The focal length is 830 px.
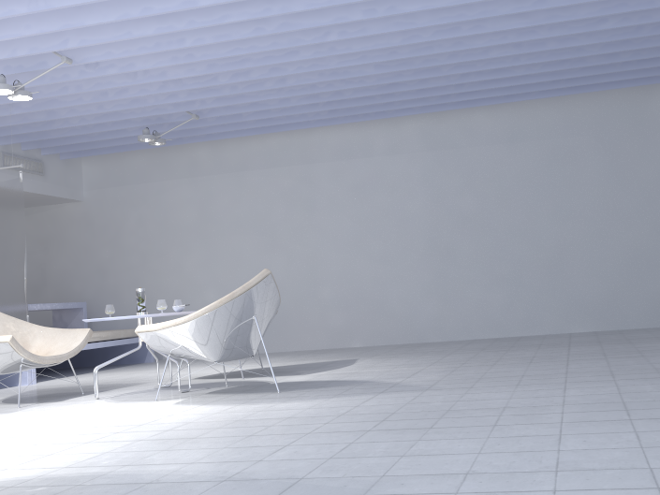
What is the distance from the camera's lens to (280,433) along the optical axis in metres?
3.42

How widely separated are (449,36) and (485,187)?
3.01m

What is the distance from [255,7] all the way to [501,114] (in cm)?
415

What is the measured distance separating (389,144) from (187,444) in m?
6.42

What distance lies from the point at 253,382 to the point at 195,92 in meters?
2.99

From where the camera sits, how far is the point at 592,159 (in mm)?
8702

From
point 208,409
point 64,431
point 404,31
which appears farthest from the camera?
point 404,31

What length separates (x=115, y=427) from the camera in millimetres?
4084

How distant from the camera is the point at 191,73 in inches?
271

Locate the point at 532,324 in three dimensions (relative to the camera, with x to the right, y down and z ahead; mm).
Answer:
(2172, 825, 8808)

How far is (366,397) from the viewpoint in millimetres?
4436

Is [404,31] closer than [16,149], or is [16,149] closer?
[404,31]

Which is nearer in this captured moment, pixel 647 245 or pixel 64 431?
pixel 64 431

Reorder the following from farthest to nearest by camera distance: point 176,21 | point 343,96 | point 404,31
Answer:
point 343,96 > point 404,31 > point 176,21

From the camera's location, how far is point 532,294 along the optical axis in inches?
347

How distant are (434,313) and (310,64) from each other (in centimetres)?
339

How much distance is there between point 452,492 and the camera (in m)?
2.15

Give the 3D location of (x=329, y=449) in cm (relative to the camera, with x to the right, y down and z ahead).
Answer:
(0, 72, 295)

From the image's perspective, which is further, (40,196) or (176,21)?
(40,196)

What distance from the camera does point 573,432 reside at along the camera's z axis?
2848mm

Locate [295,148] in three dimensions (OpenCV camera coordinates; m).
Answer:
(-0.40, -1.15, 9.67)

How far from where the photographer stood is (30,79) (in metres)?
6.89

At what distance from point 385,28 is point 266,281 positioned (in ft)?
7.17
